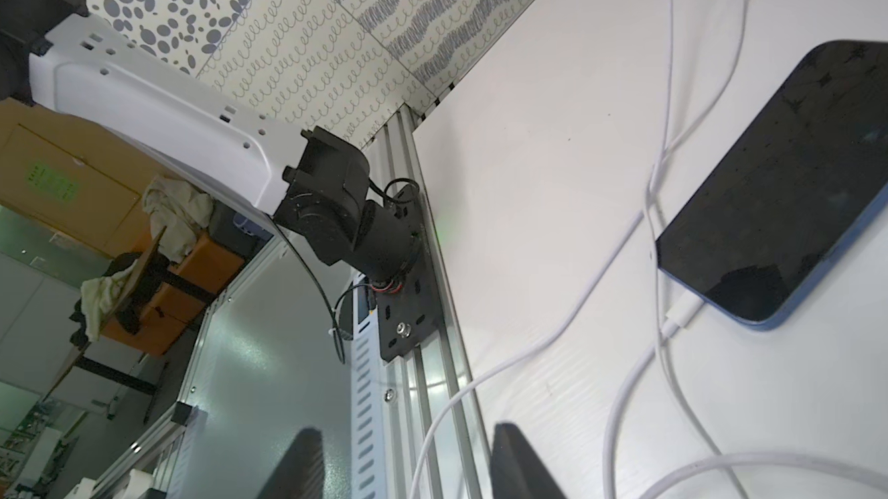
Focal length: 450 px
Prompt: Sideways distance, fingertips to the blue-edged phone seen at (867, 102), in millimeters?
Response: 223mm to the right.

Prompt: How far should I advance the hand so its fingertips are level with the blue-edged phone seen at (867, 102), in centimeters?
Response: 15.3cm.

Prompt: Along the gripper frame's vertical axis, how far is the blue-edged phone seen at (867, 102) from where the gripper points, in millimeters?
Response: 28mm up.

